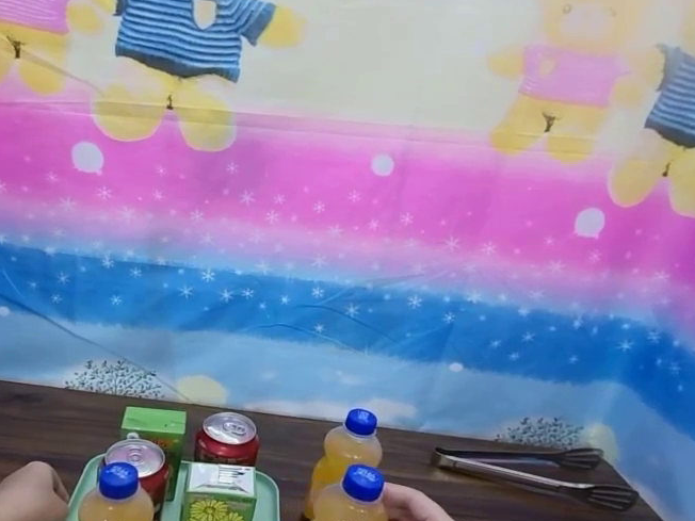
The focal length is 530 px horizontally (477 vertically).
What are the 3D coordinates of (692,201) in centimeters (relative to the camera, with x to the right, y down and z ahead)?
(41.7, -7.7, 78.9)

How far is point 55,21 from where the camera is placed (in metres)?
0.566

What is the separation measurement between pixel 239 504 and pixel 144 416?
14.1 cm

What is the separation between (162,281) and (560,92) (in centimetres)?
55.3

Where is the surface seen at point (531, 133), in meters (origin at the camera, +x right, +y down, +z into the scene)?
(0.217, -0.171, 0.744)

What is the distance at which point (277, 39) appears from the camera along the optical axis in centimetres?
65.3

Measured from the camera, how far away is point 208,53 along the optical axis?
24.95 inches

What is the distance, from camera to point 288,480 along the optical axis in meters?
0.627

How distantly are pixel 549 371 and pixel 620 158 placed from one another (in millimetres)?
319

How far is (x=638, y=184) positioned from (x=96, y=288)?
711 millimetres

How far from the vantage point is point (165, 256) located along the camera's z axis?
2.206ft

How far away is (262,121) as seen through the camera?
670 millimetres

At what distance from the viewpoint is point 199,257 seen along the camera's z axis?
26.96 inches

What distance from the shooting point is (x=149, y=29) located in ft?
1.986

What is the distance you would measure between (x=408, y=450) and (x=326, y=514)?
365 millimetres

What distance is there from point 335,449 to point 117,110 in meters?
0.490

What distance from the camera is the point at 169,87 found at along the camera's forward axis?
0.621 meters

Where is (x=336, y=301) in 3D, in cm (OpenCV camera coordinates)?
(-1.6, 6.3, 74.1)
